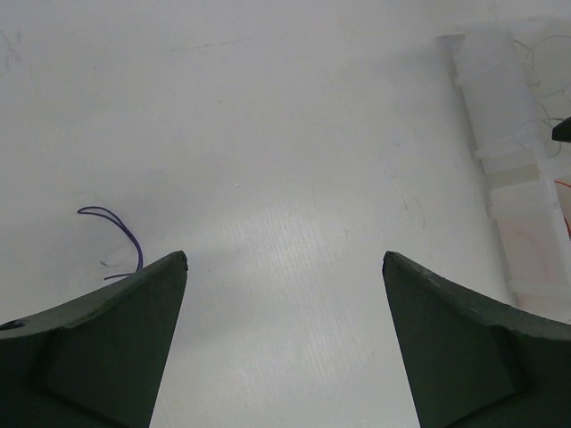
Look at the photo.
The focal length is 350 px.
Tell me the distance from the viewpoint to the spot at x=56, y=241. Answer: About 285 millimetres.
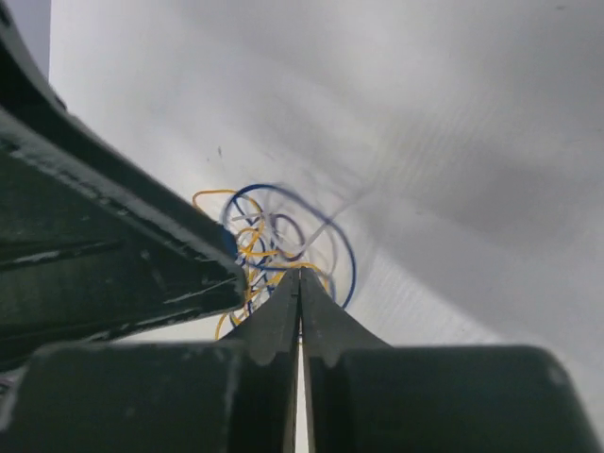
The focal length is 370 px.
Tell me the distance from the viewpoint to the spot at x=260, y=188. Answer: About 219 millimetres.
